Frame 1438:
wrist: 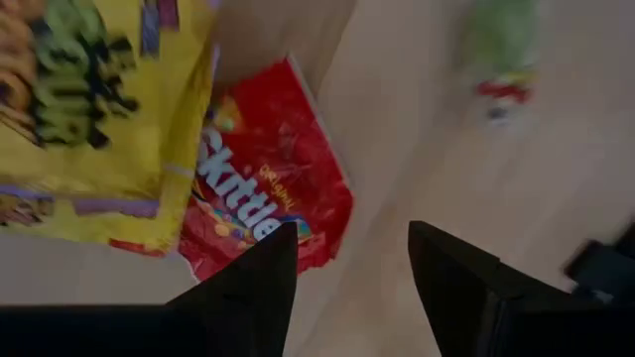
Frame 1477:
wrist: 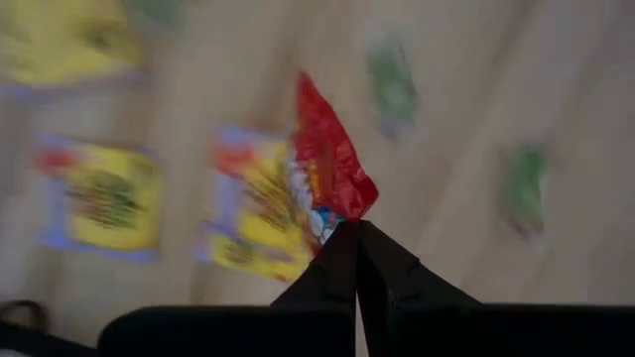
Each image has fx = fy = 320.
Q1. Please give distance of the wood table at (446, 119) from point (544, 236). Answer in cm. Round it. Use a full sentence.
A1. A string stretched from the wood table at (446, 119) to point (544, 236) would measure 12 cm.

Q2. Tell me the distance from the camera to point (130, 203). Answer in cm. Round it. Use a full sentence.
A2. The picture puts point (130, 203) at a depth of 22 cm.

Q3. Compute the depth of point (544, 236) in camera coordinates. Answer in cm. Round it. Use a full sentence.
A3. Point (544, 236) is at a depth of 23 cm.

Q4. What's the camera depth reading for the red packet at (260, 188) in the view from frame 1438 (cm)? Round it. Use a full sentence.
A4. Looking through the camera, the red packet at (260, 188) in the view from frame 1438 is about 12 cm away.

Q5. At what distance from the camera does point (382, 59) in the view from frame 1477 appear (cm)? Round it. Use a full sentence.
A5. Relative to the camera, point (382, 59) in the view from frame 1477 sits at a depth of 20 cm.

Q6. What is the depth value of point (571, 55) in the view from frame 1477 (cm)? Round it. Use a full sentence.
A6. Relative to the camera, point (571, 55) in the view from frame 1477 sits at a depth of 20 cm.

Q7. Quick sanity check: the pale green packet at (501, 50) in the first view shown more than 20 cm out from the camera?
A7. nope

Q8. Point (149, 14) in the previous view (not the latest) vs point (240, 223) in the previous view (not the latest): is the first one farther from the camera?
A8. nope

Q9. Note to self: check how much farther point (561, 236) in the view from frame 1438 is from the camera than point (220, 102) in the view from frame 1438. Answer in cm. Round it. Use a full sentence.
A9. The additional distance from the camera to point (561, 236) in the view from frame 1438, beyond point (220, 102) in the view from frame 1438, is 7 cm.

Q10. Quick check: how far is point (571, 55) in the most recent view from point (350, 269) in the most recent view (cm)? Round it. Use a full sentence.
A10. The estimated distance from point (350, 269) in the most recent view to point (571, 55) in the most recent view is 23 cm.

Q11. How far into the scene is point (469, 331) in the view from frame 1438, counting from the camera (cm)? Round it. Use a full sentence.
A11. The distance between the lens and point (469, 331) in the view from frame 1438 is 7 cm.

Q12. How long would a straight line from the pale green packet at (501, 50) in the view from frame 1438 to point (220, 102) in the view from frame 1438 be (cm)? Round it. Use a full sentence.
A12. The 3D distance between the pale green packet at (501, 50) in the view from frame 1438 and point (220, 102) in the view from frame 1438 comes to 10 cm.

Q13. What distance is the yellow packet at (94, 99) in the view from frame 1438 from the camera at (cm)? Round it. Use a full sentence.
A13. The depth of the yellow packet at (94, 99) in the view from frame 1438 is 8 cm.

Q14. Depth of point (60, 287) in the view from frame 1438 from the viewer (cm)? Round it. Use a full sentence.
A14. Looking through the camera, point (60, 287) in the view from frame 1438 is about 12 cm away.

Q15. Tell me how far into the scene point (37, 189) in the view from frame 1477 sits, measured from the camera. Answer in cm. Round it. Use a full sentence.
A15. Point (37, 189) in the view from frame 1477 is at a depth of 22 cm.

